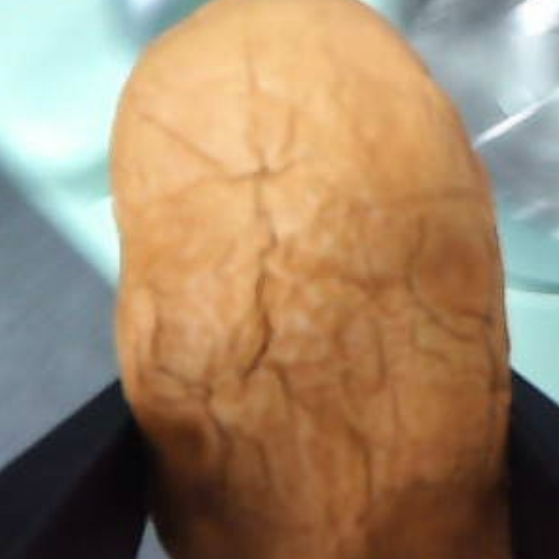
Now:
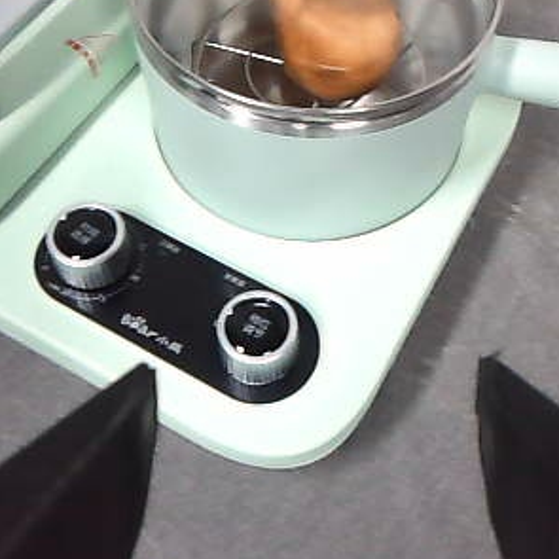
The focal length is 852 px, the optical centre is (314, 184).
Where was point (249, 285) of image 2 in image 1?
hidden
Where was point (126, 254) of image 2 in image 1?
hidden
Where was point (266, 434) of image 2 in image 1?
hidden
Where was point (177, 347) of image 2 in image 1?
hidden
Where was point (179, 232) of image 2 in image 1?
hidden
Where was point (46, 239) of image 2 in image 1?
hidden
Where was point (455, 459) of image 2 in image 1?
out of view
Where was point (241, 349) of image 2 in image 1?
hidden
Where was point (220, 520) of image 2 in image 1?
hidden
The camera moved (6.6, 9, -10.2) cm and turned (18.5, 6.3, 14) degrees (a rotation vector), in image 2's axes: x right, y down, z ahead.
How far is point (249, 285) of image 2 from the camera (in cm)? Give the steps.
Same point in image 1: hidden, so can't triangulate
Depth by eye: about 37.1 cm
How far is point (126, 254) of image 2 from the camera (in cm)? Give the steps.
Same point in image 1: hidden, so can't triangulate
Depth by eye: about 36.5 cm
